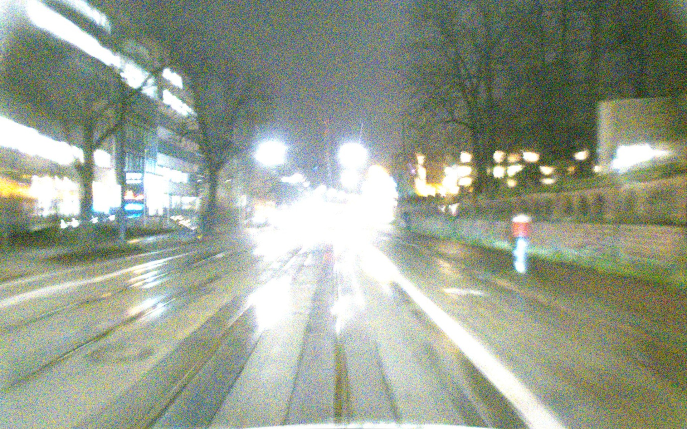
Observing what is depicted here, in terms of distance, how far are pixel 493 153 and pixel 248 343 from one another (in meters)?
31.1

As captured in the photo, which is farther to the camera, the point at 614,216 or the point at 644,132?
the point at 644,132

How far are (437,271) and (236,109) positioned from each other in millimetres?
31427

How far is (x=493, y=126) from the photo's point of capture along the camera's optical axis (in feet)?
118

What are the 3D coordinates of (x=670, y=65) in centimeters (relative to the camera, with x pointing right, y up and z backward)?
(905, 390, -1628)

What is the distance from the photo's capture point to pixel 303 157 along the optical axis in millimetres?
60890

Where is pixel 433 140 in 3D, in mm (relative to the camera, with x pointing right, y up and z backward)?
(6678, 5322, -45658)

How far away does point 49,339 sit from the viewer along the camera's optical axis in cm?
715

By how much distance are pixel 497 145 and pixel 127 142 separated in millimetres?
22034

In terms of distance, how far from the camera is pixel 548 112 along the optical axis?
38.1 meters

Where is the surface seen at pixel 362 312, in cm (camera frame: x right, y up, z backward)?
(21, -152, -903)

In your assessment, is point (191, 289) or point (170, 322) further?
point (191, 289)

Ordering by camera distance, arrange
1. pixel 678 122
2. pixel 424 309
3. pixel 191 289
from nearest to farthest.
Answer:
pixel 424 309 < pixel 191 289 < pixel 678 122

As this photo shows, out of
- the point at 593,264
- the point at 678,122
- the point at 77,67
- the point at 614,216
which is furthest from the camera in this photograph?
the point at 77,67

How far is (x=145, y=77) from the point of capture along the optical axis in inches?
889

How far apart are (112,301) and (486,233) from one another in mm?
18435

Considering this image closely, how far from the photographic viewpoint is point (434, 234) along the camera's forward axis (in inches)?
1492

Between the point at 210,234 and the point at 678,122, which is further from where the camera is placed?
the point at 210,234

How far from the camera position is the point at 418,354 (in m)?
6.39

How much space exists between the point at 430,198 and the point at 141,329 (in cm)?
3498

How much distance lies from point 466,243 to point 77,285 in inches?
713

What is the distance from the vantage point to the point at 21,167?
119 feet

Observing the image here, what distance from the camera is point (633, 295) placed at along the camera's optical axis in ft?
33.1
